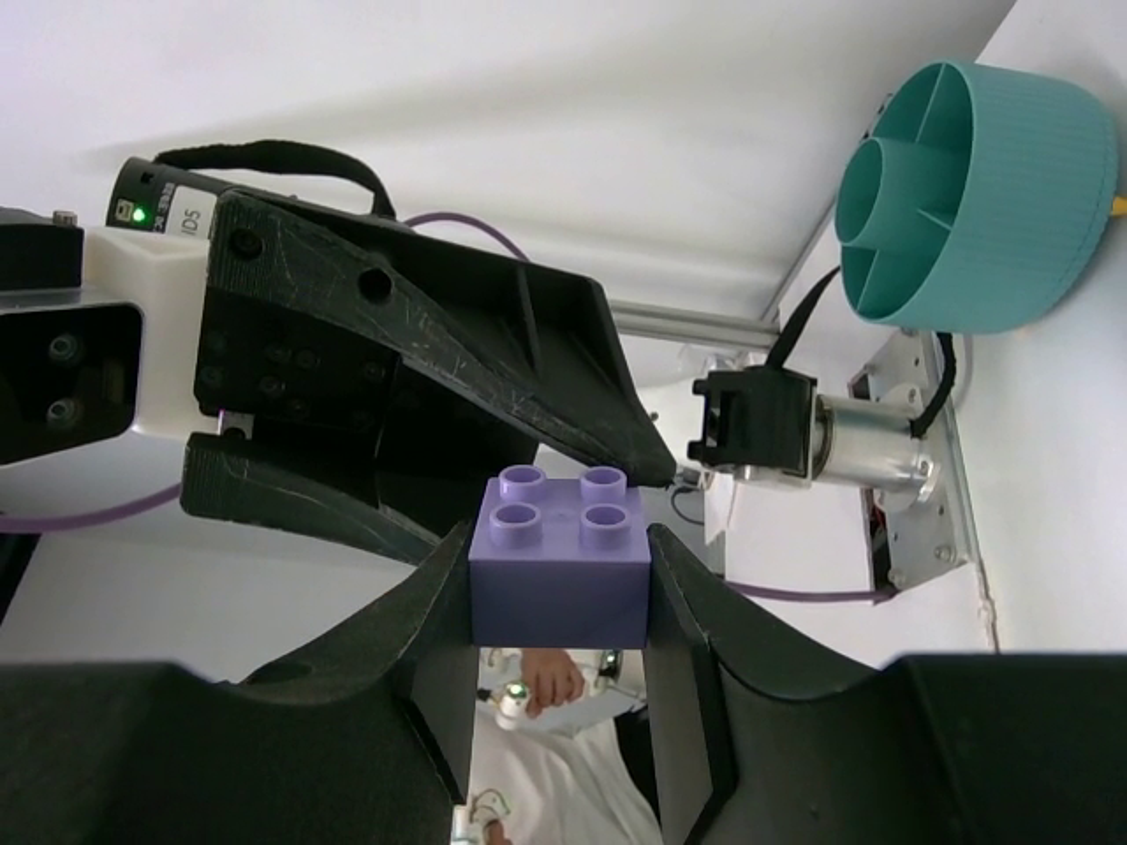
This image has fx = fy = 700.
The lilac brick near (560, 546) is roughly 3.1cm across.
